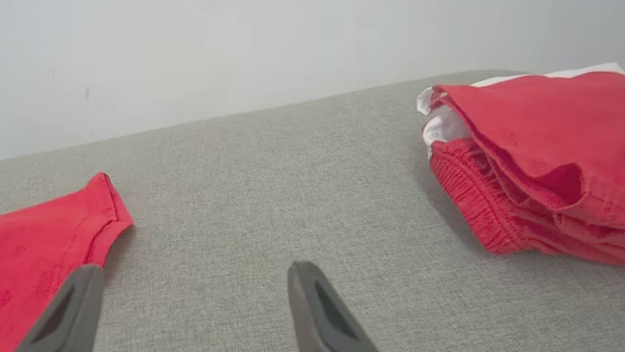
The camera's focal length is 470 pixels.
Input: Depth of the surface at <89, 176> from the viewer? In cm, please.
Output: 36.8 cm, roughly.
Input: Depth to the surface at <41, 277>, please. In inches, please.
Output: Looks like 9.1 in.
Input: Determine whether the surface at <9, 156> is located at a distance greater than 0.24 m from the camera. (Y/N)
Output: Y
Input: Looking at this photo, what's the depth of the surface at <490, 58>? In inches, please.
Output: Close to 27.6 in.
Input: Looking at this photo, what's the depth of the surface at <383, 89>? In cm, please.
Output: Roughly 49.6 cm from the viewpoint.
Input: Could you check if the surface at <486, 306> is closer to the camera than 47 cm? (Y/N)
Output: Y
